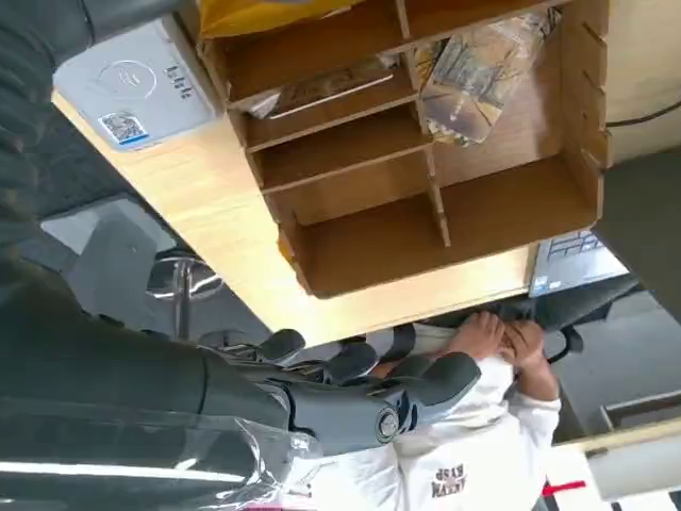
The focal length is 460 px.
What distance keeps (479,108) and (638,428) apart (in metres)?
2.491

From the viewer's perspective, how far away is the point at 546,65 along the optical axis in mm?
288

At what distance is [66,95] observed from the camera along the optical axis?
0.280m

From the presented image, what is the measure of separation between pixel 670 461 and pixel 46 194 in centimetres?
307.7

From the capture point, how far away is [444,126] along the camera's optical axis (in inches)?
11.88

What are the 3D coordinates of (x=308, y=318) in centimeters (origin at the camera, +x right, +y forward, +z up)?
(-4.5, 64.1, -8.8)

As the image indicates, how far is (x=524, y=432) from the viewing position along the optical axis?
112.2 centimetres

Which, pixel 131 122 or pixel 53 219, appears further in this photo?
pixel 53 219

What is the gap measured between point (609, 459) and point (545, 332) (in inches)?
73.76

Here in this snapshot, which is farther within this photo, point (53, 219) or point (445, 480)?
point (53, 219)

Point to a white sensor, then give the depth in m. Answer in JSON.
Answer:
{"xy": [139, 96], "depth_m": 0.288}

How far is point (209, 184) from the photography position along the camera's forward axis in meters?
0.403

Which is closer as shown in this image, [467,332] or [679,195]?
[679,195]

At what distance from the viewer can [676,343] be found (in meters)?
2.761

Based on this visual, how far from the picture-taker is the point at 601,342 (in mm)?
2881

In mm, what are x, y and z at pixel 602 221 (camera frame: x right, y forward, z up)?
(224, 390, 29)

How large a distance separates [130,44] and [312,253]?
16.9 cm

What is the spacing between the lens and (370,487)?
0.932 metres
